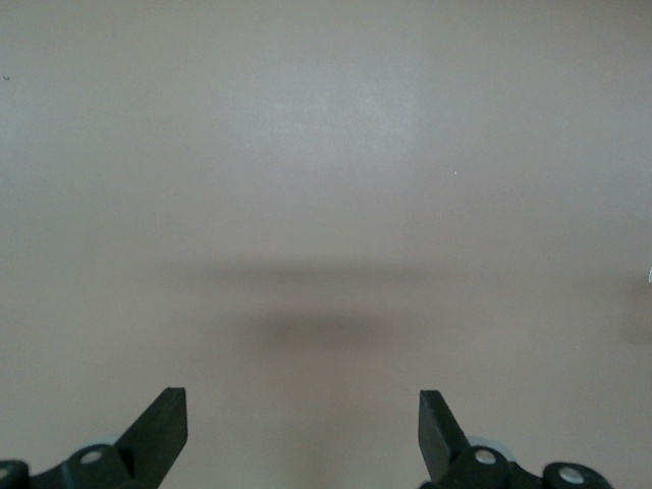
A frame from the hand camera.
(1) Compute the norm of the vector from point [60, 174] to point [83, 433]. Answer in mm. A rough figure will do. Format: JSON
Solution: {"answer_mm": 374}
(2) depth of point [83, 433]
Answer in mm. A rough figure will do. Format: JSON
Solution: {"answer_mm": 574}
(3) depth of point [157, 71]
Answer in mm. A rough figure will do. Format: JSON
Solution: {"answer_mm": 491}
